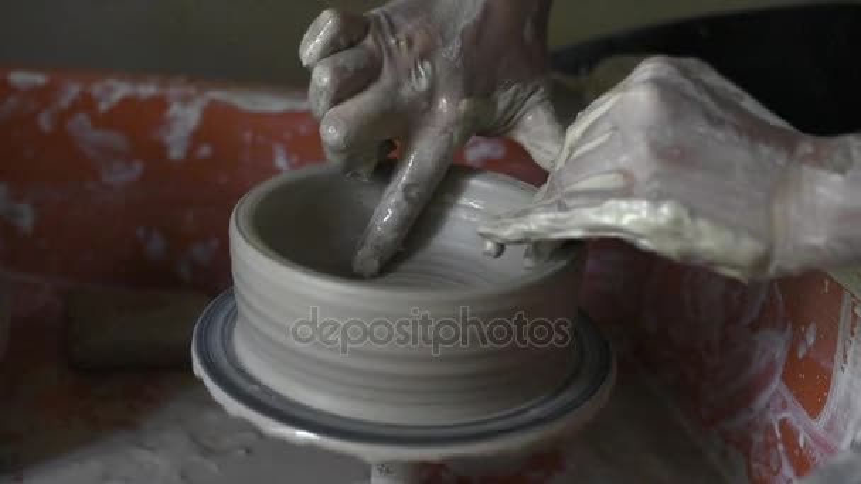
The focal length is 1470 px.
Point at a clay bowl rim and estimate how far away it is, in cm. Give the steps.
Pixel: (378, 290)
Edges: (231, 228), (582, 268)
Apparent span = sqrt((582 - 231)^2 + (268 - 228)^2) = 353 px
Real span: about 20.3 cm
Distance = focal length * real span / apparent span = 1470 * 20.3 / 353 = 84.5 cm
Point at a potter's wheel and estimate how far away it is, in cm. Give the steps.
Pixel: (400, 438)
Edges: (207, 387), (592, 415)
Apparent span = sqrt((592 - 207)^2 + (415 - 387)^2) = 386 px
Real span: about 22.2 cm
Distance = focal length * real span / apparent span = 1470 * 22.2 / 386 = 84.5 cm
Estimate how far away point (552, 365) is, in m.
0.88
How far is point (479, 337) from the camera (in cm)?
82.8
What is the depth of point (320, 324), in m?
0.83
